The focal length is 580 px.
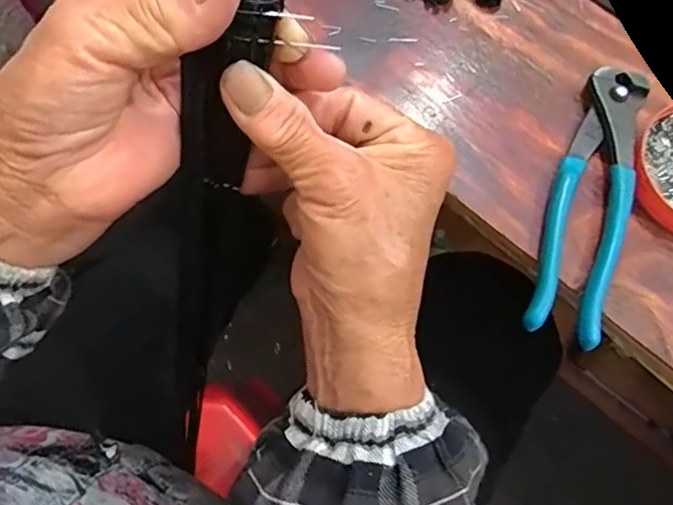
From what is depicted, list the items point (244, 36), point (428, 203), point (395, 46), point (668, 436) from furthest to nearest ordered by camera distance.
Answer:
1. point (668, 436)
2. point (395, 46)
3. point (428, 203)
4. point (244, 36)

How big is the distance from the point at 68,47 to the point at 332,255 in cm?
11.1

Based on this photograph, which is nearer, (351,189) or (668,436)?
(351,189)

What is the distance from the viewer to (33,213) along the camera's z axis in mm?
212

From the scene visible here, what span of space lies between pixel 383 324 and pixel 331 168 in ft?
0.205

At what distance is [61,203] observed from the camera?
0.696ft

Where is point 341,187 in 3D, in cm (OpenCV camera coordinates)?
(0.2, -2.3, 20.8)

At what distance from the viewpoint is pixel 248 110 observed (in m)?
0.213

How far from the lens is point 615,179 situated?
0.316 metres

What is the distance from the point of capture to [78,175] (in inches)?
8.26

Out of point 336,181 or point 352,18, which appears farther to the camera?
point 352,18

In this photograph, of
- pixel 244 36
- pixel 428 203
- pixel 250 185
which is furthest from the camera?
pixel 250 185

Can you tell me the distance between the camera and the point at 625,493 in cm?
107.6

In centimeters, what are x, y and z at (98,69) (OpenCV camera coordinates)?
(-7.7, -5.9, 18.7)

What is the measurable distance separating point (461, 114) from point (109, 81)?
0.211 metres

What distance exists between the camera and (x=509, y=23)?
359 mm

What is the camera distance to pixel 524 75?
34.8 centimetres

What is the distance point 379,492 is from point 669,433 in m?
1.090

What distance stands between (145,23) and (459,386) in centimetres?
39.5

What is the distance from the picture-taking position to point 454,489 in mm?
218

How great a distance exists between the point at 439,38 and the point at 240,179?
0.580 ft

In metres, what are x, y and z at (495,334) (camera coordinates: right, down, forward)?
(0.132, 0.068, 0.480)

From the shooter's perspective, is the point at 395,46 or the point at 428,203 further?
the point at 395,46
